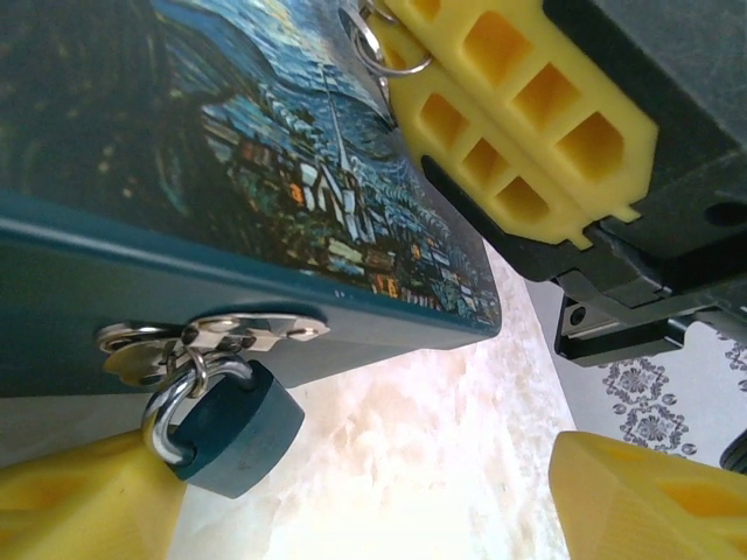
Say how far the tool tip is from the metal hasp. roughly 0.048 meters
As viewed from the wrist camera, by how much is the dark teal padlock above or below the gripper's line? up: 0.014 meters
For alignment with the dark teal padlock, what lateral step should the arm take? left: 0.023 meters
